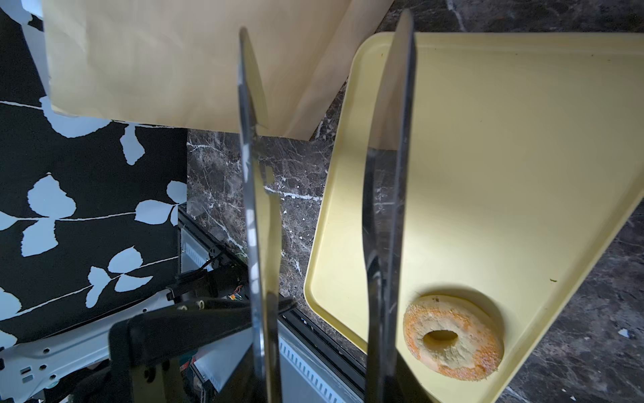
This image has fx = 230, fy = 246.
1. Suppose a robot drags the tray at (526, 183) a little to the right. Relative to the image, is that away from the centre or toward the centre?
away from the centre
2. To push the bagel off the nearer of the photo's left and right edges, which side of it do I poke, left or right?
left
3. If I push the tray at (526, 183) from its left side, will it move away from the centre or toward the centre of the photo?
away from the centre
